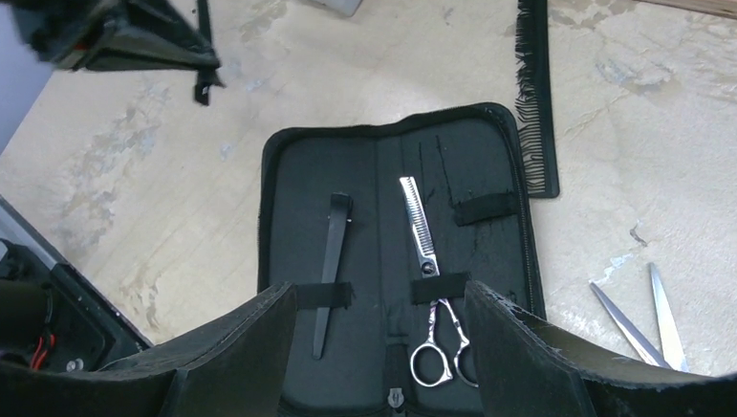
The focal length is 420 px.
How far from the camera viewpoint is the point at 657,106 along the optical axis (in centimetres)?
26.3

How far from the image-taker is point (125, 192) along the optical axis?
43.5cm

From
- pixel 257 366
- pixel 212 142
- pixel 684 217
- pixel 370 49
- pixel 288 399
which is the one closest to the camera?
pixel 257 366

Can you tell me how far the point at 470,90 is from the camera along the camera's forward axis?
31.8 centimetres

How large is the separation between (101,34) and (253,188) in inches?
6.49

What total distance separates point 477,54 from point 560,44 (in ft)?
0.198

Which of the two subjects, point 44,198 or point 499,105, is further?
point 44,198

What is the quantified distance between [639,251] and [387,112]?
0.206m

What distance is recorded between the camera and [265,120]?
1.277 ft

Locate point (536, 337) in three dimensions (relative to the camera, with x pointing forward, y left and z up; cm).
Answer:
(8.9, -3.7, -2.8)

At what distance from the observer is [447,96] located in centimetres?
32.4

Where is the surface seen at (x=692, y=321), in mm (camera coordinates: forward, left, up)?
(223, -183, -64)

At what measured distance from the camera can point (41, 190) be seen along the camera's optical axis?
1.611 feet

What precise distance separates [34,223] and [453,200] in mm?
476

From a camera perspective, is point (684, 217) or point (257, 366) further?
point (684, 217)

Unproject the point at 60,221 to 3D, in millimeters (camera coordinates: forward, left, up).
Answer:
(462, 337, -14)

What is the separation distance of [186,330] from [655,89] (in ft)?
1.311

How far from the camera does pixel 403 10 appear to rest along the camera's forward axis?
1.197 ft

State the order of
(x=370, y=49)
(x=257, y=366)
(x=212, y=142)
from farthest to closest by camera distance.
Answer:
1. (x=212, y=142)
2. (x=370, y=49)
3. (x=257, y=366)

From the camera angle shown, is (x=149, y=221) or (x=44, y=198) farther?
(x=44, y=198)

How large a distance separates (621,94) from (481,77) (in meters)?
0.098

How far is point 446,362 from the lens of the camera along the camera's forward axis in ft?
0.847

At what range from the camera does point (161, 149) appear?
43.3 cm
